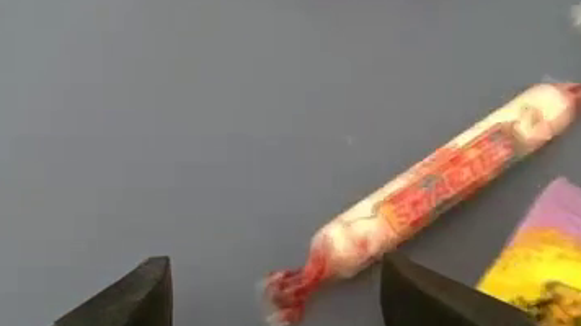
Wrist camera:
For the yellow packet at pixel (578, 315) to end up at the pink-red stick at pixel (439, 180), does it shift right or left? left
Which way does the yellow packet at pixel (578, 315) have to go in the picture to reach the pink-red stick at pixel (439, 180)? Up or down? up
